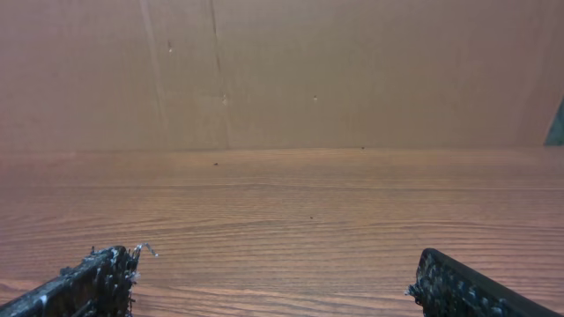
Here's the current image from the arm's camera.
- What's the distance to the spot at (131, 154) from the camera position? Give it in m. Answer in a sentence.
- The spot at (131, 154) has a depth from the camera of 0.660 m.
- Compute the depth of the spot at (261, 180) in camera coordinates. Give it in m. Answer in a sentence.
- Relative to the camera, the spot at (261, 180) sits at a depth of 0.514 m.
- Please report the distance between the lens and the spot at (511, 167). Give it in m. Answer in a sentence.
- The estimated depth of the spot at (511, 167) from the camera is 0.504 m.
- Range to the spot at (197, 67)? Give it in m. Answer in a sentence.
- The photo places the spot at (197, 67) at a depth of 0.589 m.
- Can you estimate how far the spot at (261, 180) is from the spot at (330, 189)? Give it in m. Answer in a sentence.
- The Euclidean distance from the spot at (330, 189) to the spot at (261, 180) measures 0.123 m.
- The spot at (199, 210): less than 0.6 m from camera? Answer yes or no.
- Yes
